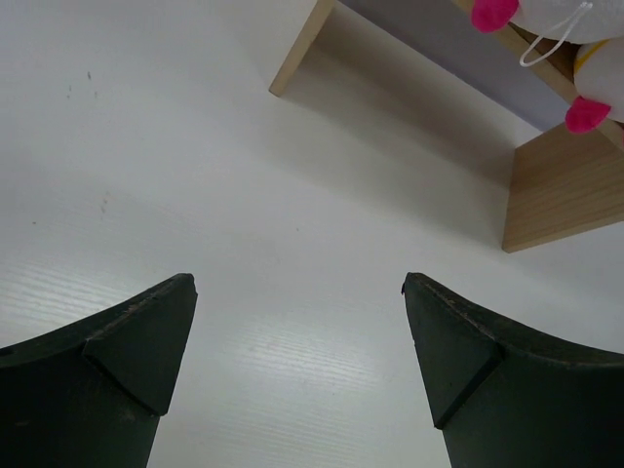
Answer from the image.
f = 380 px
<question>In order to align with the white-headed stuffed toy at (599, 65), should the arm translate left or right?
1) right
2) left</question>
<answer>1</answer>
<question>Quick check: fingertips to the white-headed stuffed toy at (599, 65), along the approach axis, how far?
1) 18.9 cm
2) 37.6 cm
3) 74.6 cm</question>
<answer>1</answer>
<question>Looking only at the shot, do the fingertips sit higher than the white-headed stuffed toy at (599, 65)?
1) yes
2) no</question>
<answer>2</answer>
